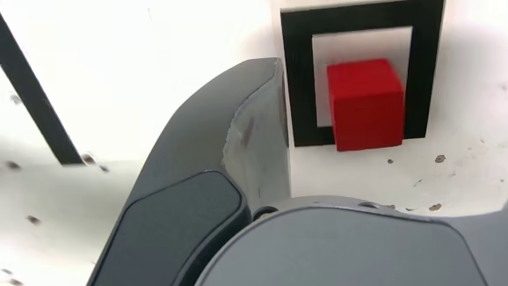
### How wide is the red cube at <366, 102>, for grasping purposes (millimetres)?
41 mm

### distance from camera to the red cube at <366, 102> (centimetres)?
19.3 cm

